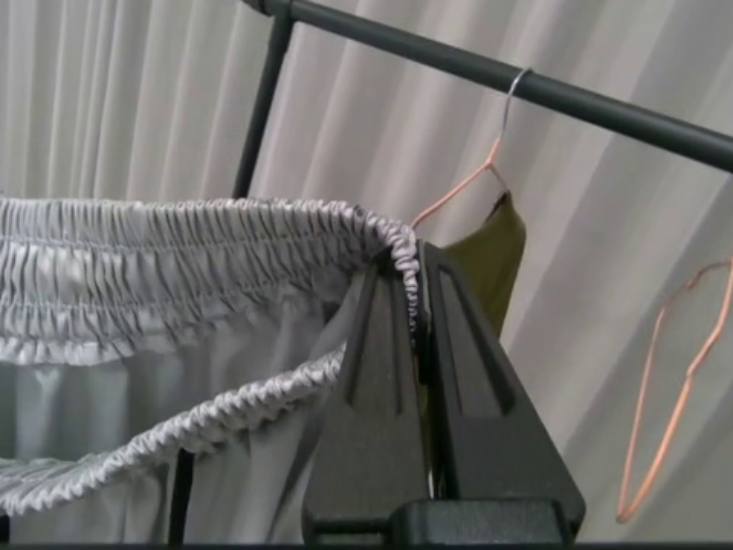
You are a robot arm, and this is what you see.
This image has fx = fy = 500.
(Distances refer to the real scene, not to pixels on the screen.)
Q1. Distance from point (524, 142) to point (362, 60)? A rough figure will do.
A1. Around 0.5 m

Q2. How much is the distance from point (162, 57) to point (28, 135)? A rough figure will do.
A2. Around 0.8 m

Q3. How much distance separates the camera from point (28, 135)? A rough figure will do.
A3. Around 2.0 m

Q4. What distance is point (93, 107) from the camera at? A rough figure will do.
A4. Around 1.7 m

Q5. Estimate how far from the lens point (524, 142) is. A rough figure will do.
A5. Around 1.1 m

